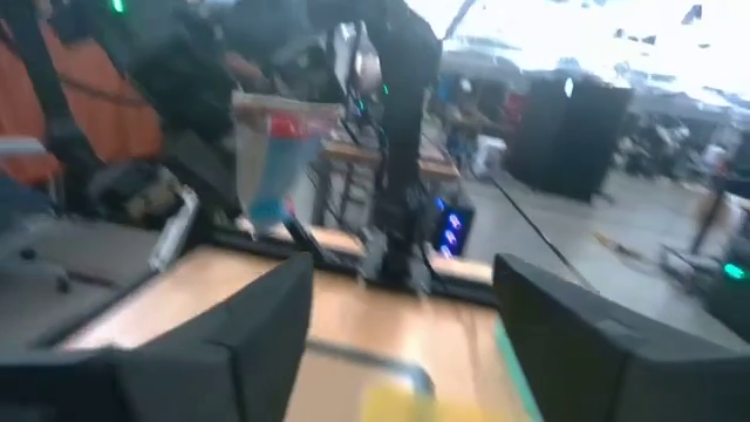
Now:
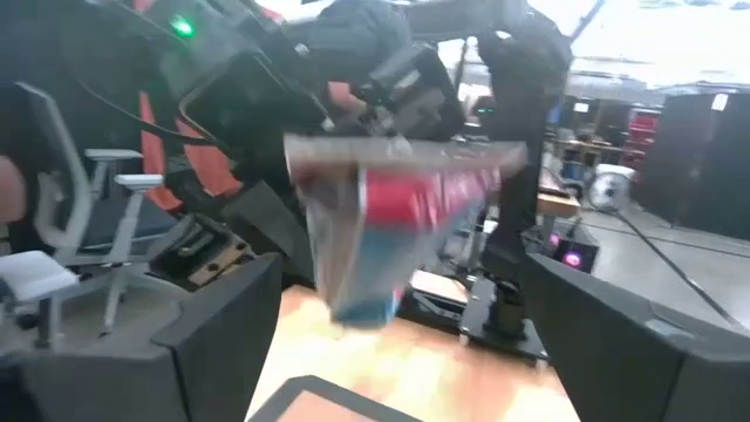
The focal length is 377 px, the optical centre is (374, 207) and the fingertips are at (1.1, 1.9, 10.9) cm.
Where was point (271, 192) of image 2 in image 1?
[198, 140]
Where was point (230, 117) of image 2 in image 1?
[164, 83]
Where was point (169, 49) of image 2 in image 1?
[108, 22]
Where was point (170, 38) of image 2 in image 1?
[109, 10]
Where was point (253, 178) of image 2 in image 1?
[183, 129]
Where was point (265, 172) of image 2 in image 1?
[192, 125]
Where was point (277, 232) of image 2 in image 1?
[205, 171]
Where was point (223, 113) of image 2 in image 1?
[159, 79]
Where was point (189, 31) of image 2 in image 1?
[121, 7]
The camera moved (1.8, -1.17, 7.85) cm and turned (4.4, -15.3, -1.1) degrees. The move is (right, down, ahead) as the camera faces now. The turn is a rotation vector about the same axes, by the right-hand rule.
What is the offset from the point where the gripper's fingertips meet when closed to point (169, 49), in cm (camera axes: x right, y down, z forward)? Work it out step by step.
Same point in image 1: (108, 22)
Lens distortion: small
Corrected for the turn = (108, 22) rotated by (-4.4, 15.3, 1.1) degrees = (246, 74)
Disparity in x = 246 - 169 = 77 px
Pixels from centre = 246 - 374 = -128 px
Depth = (focal length × move right - pixels from centre × move ahead) / disparity = (377 × 1.8 - (-128) × 7.85) / 77 = (678.6 - (-1004.8)) / 77 = 1683.4 / 77 = 21.9 cm
Right of the camera ≈ -12.1 cm
Down from the camera ≈ -9.3 cm
From the fingertips = (right, down, depth) - fingertips = (-12.1, -9.3, 21.9) - (1.1, 1.9, 10.9) = (-13.2, -11.2, 11.0) cm
Between the fingers? no
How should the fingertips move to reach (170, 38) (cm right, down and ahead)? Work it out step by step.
Same point in image 1: (109, 10)
Lens distortion: small
Corrected for the turn = (109, 10) rotated by (-4.4, 15.3, 1.1) degrees = (247, 64)
Disparity in x = 247 - 170 = 77 px
Pixels from centre = 247 - 374 = -127 px
Depth = (focal length × move right - pixels from centre × move ahead) / disparity = (377 × 1.8 - (-127) × 7.85) / 77 = (678.6 - (-996.95)) / 77 = 1675.55 / 77 = 21.8 cm
Right of the camera ≈ -12.0 cm
Down from the camera ≈ -9.9 cm
From the fingertips = (right, down, depth) - fingertips = (-12.0, -9.9, 21.8) - (1.1, 1.9, 10.9) = (-13.1, -11.8, 10.9) cm
Between the fingers? no
